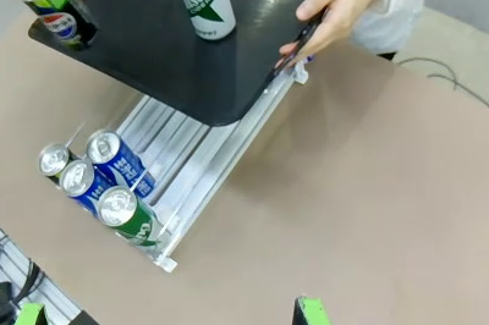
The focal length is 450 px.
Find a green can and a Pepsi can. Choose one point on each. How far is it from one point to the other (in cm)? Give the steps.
Green can: at (122, 211), depth ≈ 52.7 cm
Pepsi can: at (81, 181), depth ≈ 56.4 cm
Gap across the image ≈ 6.9 cm
Depth gap = 56.4 − 52.7 = 3.7 cm
Distance = √(gap across the image² + depth gap²) = √(6.9² + 3.7²) = 7.8 cm
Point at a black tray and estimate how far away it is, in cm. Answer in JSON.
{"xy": [147, 44], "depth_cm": 57.1}
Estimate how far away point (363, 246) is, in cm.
56.0
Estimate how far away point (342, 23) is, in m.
0.445
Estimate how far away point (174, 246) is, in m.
0.641
